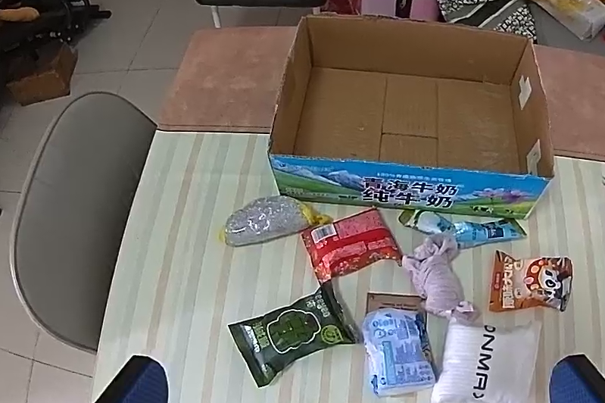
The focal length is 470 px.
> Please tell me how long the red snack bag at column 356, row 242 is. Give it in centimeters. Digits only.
10.2
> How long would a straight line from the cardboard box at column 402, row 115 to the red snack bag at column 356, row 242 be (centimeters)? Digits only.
22.1
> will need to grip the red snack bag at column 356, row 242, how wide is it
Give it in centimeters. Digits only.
6.4
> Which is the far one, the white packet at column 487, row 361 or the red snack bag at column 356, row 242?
red snack bag
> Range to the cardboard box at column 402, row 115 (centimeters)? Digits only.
66.7
